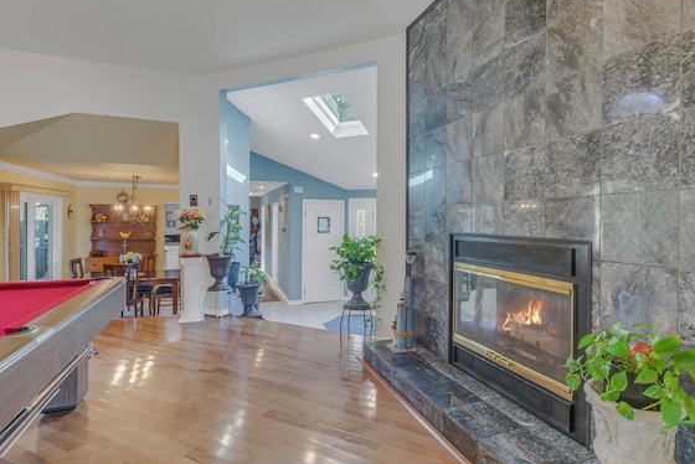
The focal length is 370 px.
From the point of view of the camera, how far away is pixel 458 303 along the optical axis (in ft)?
8.56

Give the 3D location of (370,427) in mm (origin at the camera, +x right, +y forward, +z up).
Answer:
(136, 2157, -1130)

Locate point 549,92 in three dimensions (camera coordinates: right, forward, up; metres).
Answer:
(1.01, 1.83, 0.70)

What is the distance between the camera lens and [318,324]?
6.63m

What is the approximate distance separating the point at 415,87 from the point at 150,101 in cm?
320

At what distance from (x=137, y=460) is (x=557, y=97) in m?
2.73

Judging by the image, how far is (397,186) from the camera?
11.2ft

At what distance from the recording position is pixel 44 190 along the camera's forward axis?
6526 mm

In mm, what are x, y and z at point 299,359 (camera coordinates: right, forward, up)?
(-409, 3247, -1103)

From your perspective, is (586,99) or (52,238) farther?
(52,238)

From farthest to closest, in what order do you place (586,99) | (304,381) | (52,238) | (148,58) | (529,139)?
(52,238), (148,58), (304,381), (529,139), (586,99)

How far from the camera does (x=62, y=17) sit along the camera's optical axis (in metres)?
3.40

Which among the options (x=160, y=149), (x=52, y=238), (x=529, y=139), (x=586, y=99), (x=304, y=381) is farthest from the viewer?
(x=52, y=238)

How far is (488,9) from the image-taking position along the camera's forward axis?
7.45ft

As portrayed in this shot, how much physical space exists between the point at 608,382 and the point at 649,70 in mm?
1172

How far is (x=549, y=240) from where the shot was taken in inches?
72.7

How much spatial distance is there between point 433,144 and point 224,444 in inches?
94.6

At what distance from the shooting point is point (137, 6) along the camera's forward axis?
322cm

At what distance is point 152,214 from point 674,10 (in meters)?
8.73

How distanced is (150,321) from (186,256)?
2.98 ft

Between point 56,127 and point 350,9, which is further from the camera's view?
point 56,127

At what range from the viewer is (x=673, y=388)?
109 centimetres

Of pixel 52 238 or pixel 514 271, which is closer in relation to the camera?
pixel 514 271
